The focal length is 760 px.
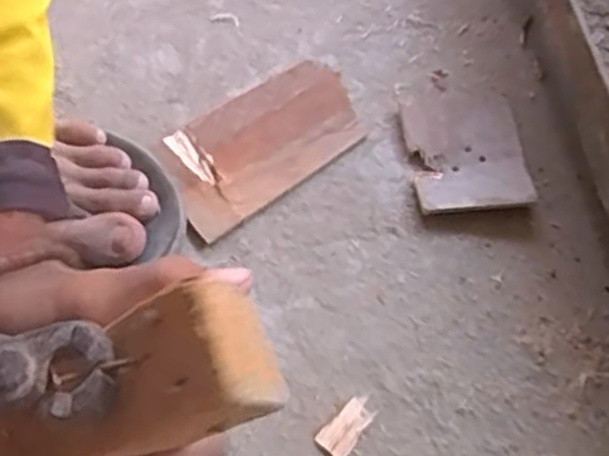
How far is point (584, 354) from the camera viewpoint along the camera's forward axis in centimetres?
46.6

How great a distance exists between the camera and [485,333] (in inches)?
18.57

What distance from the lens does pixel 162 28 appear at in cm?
57.5

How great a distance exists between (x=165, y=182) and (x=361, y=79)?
0.168 m

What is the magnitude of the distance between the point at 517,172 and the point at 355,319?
148mm

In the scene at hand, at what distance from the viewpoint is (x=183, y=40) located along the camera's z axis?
0.570m

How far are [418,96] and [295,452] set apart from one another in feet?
0.854

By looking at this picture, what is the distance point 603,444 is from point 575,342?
0.187 ft

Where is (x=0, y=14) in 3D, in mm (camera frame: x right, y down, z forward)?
(-127, -90, 304)

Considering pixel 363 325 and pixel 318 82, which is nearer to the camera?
pixel 363 325

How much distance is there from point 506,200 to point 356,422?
0.170 metres

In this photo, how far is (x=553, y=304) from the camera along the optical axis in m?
0.481

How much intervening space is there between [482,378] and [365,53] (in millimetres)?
251

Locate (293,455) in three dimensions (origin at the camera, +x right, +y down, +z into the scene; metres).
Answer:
(-0.007, 0.124, 0.439)

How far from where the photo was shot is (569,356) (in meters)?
0.466

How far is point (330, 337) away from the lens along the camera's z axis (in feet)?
1.525

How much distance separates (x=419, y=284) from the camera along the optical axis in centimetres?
48.4

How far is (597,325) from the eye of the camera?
0.475 metres

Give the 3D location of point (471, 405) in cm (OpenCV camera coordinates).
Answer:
(9.3, 9.8, 45.2)
